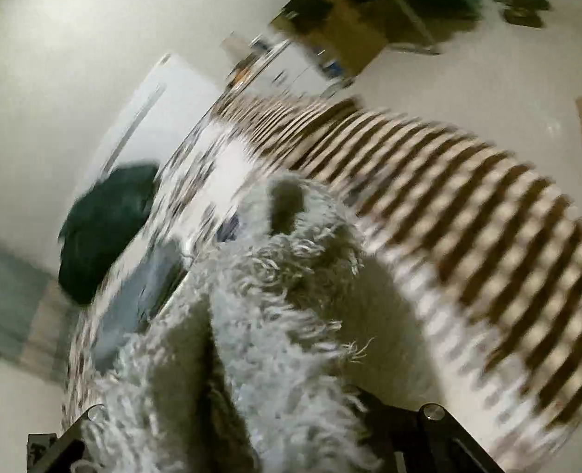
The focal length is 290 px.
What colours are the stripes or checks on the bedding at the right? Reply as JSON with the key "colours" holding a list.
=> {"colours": ["brown", "white"]}
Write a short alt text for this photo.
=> A tilted view of a bedroom, with a bed and pillows behind a fluffy item close to the camera.
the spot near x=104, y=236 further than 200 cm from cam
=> no
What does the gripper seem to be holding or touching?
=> A fluffy, light grey cloth-like item
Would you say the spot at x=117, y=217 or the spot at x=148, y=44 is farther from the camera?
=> the spot at x=148, y=44
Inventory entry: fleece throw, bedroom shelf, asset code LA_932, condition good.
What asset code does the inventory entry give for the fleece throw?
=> The asset code given for the fleece throw is LA_932.
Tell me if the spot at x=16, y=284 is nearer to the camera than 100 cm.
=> no
